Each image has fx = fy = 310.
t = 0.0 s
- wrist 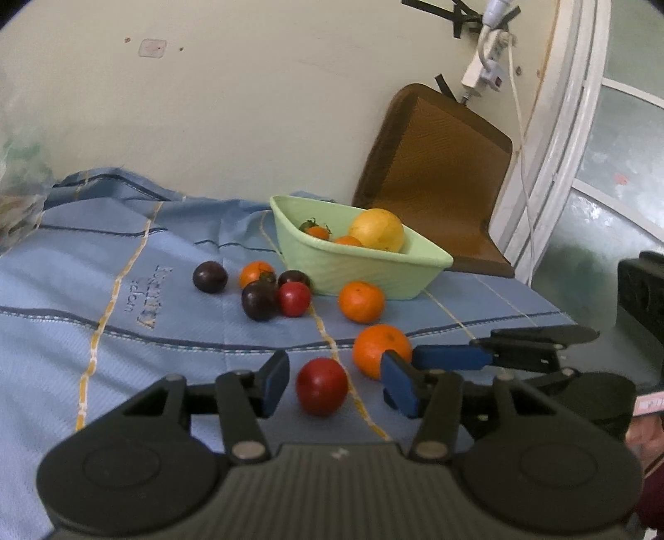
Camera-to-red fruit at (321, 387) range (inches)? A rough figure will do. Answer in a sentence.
The range from the camera to the red fruit at (321, 387) is 6 in.
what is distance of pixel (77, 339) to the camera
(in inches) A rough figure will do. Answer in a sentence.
Pixel (77, 339) sits 5 in from the camera.
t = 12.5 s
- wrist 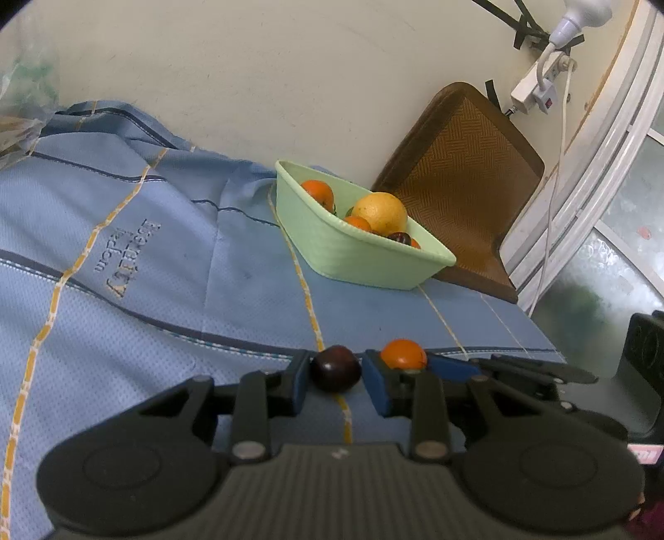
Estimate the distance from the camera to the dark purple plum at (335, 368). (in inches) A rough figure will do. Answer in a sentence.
Seen from the camera, the dark purple plum at (335, 368) lies at a depth of 6 in.
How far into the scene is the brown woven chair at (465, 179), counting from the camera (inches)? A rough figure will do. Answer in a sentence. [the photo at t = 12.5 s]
From where the picture was taken, the brown woven chair at (465, 179) is about 18 in away.
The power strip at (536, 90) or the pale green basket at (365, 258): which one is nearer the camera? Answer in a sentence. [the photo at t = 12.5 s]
Of the power strip at (536, 90) and the pale green basket at (365, 258), the shallower in depth is the pale green basket.
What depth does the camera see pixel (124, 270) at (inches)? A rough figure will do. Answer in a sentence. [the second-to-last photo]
From where the picture was taken, pixel (124, 270) is about 8 in away.
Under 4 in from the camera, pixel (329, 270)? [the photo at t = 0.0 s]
no
